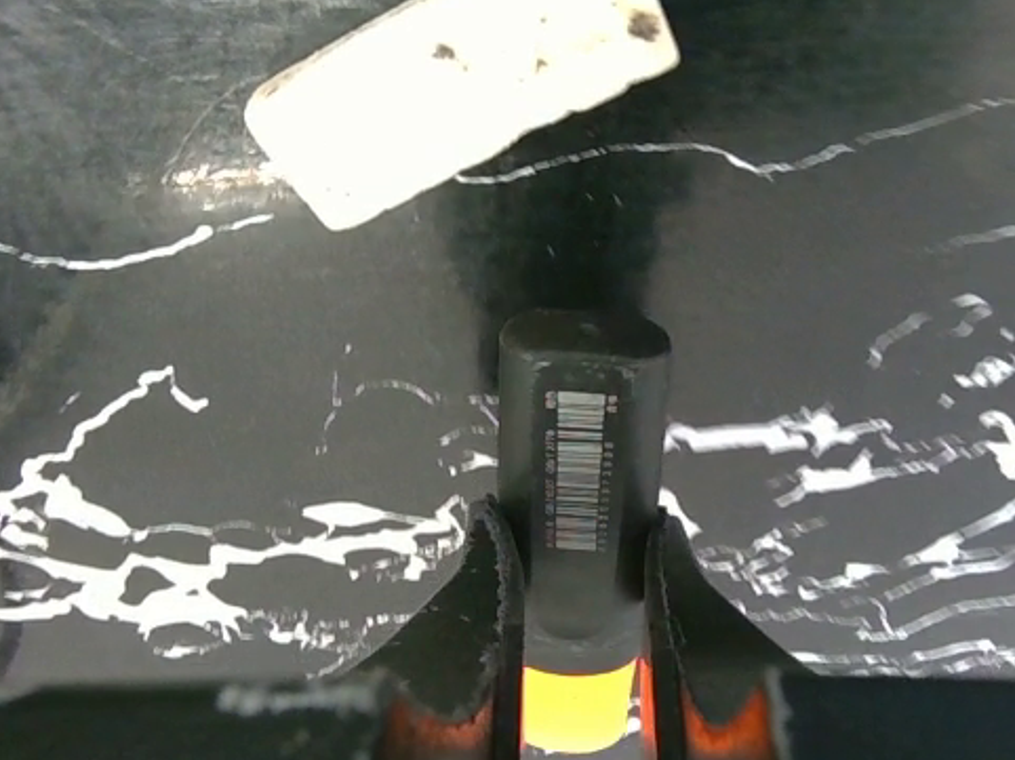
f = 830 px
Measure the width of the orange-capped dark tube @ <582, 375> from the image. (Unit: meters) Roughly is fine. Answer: 0.02
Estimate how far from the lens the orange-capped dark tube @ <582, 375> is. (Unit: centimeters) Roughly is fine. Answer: 11
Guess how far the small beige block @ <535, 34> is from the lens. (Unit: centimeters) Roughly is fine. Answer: 10
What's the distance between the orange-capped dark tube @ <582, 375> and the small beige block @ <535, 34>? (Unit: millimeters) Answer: 44
